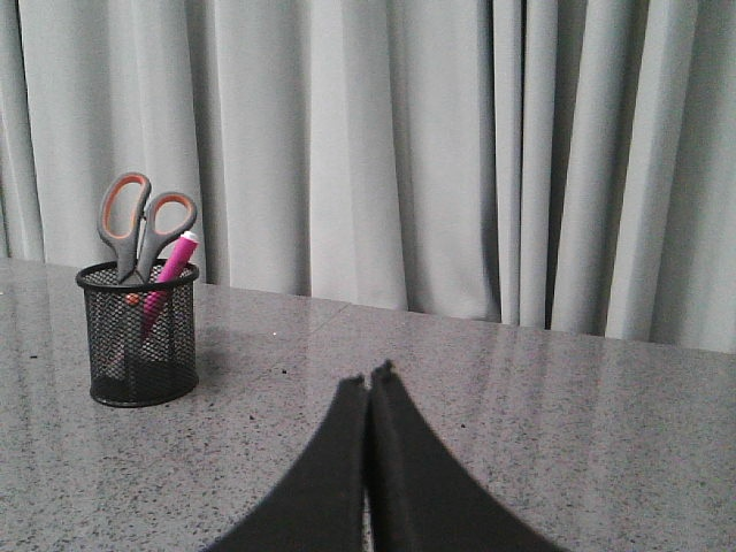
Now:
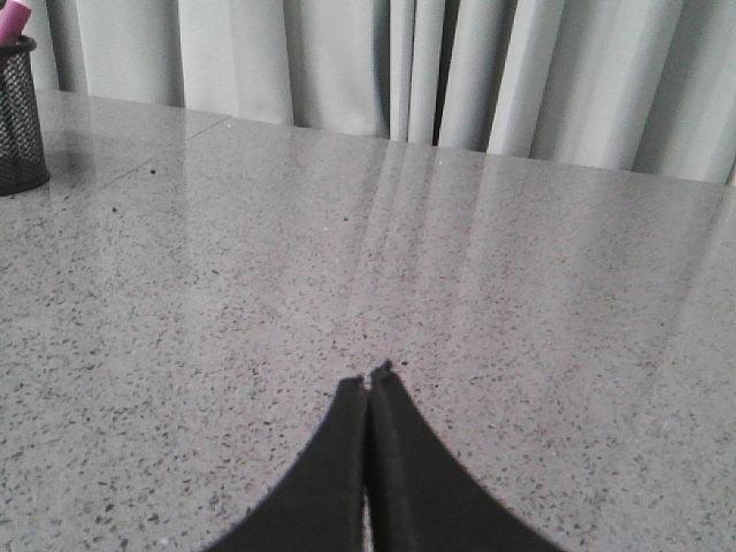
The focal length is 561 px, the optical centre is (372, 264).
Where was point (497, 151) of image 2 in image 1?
[615, 335]
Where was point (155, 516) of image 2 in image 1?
out of view
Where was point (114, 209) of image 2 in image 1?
[251, 417]
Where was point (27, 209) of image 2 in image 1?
[178, 419]
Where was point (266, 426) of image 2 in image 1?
out of view
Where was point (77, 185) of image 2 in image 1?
[220, 390]
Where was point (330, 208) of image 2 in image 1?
[447, 412]
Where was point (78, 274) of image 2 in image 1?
[221, 495]
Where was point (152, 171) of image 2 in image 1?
[283, 371]
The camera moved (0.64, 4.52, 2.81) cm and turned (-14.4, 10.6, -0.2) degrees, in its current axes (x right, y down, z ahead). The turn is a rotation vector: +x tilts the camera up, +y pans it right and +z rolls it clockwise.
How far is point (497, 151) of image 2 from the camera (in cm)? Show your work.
Match in image 1: (615, 335)
Lens distortion: small
With the camera's turn undone = (615, 335) rotated by (14.4, -10.6, 0.2) degrees = (499, 193)
Parallax in y = 193 - 151 = 42 px
Pixels from centre = 193 - 264 = -71 px
Depth = (focal length * move down - pixels from centre * move ahead) / parallax = (561 * 4.52 - (-71) * 2.81) / 42 = (2535.72 - (-199.51)) / 42 = 2735.23 / 42 = 65.1 cm
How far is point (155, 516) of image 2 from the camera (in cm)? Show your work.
Match in image 1: out of view, so can't triangulate
Estimated depth: about 17.8 cm
